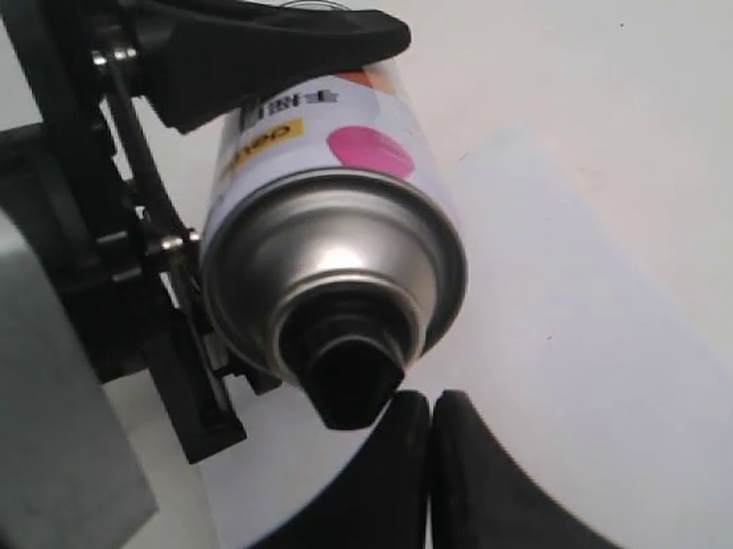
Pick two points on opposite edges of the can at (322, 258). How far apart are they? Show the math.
Physical size ≈ 5.7 cm
Edges: (206, 302), (449, 211)
Apparent size = sqrt((449 - 206)^2 + (302 - 211)^2) = 259 px
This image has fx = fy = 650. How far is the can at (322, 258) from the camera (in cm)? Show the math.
Depth = focal length * physical size / apparent size = 650 * 5.7 / 259 = 14.3 cm
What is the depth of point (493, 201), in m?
0.336
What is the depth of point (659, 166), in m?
0.320
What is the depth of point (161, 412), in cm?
33.4
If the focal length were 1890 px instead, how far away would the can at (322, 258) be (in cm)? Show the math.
Depth = focal length * physical size / apparent size = 1890 * 5.7 / 259 = 41.6 cm
